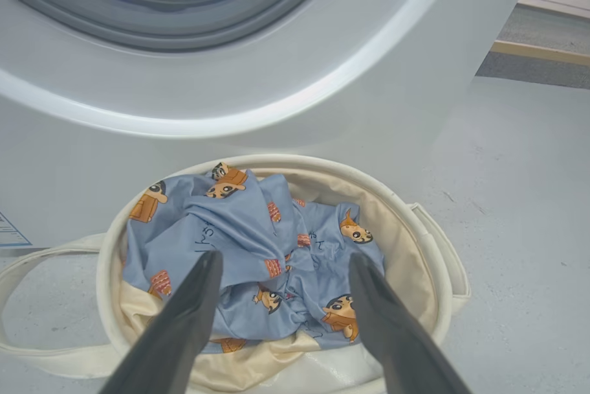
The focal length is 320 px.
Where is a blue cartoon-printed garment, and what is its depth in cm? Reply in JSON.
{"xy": [284, 238], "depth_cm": 32.9}
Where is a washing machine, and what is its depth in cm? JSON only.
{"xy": [60, 99], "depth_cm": 29.6}
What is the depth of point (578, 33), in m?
1.14
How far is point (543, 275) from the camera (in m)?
0.61
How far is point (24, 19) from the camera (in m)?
0.24
